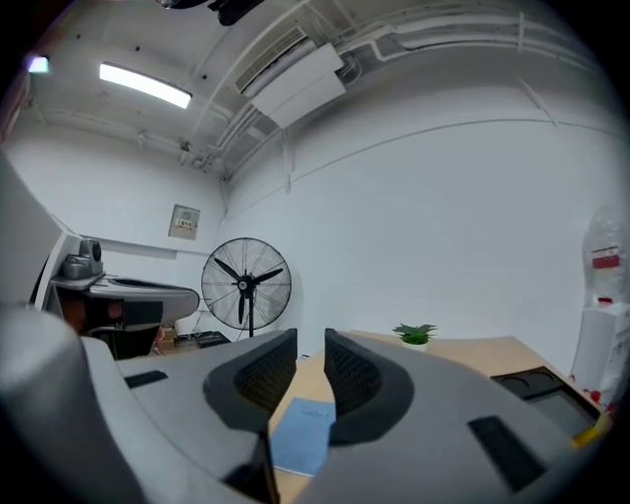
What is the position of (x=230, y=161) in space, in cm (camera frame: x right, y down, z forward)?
(-146.6, -159.0, 222.8)

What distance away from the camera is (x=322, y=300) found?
43.29 inches

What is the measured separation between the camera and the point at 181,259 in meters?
1.93

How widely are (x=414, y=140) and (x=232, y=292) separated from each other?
1.80m

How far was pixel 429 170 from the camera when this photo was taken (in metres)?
0.77

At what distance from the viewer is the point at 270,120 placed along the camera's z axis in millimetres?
1728

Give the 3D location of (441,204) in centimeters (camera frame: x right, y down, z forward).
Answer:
(73.4, -27.7, 71.5)

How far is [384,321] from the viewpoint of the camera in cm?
82.3

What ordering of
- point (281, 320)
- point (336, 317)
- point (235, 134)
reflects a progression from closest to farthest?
point (336, 317) < point (281, 320) < point (235, 134)

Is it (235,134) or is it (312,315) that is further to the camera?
(235,134)

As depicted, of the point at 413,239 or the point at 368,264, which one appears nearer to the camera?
the point at 413,239

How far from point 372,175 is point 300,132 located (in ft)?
4.14

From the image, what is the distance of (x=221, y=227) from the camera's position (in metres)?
2.46

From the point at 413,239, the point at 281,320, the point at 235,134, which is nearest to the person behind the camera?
the point at 413,239

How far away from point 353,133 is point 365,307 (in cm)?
144.0

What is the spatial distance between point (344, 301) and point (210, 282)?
3.464 feet

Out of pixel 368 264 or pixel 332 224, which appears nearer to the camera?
pixel 368 264

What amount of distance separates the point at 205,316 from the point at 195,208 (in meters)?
1.82

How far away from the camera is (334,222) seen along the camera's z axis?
1136mm

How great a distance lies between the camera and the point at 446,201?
0.70m

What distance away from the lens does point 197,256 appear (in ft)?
7.00

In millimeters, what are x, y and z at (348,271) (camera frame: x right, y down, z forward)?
(226, 130, 1015)

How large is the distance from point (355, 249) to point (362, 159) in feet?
2.37
